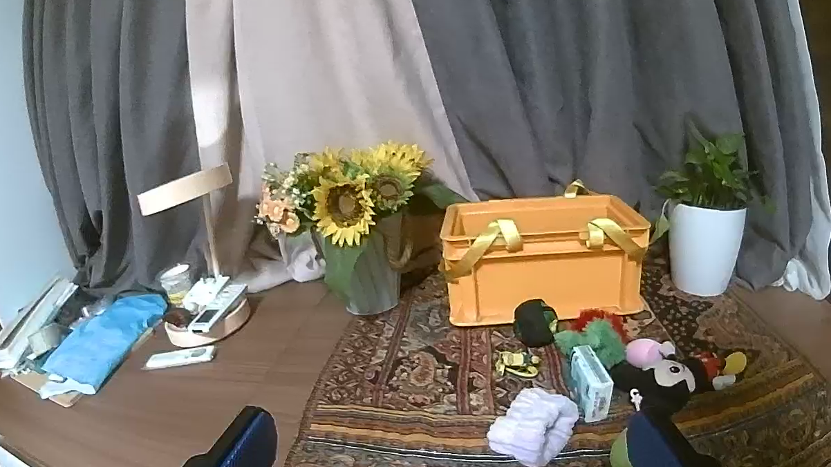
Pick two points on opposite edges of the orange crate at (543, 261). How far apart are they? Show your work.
True span ≈ 29.4 cm
Edges: (440, 263), (648, 245)
Span in pixels = √((648 - 440)² + (263 - 245)²) = 209 px
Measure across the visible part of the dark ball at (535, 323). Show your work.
True span ≈ 5.9 cm
Edges: (513, 323), (558, 323)
Span in pixels = 558 - 513 = 45 px
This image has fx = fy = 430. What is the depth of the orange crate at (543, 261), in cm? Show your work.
Distance = focal length · true span / span in pixels = 430 · 29.4 / 209 = 60.5 cm
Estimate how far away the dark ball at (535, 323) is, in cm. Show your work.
Distance = focal length · true span / span in pixels = 430 · 5.9 / 45 = 56.4 cm
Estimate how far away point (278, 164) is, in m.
0.725
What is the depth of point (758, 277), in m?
0.613
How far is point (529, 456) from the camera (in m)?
0.359
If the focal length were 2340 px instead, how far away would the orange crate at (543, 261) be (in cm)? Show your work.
Distance = focal length · true span / span in pixels = 2340 · 29.4 / 209 = 329.2 cm
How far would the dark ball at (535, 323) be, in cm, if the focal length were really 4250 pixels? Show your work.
Distance = focal length · true span / span in pixels = 4250 · 5.9 / 45 = 557.2 cm
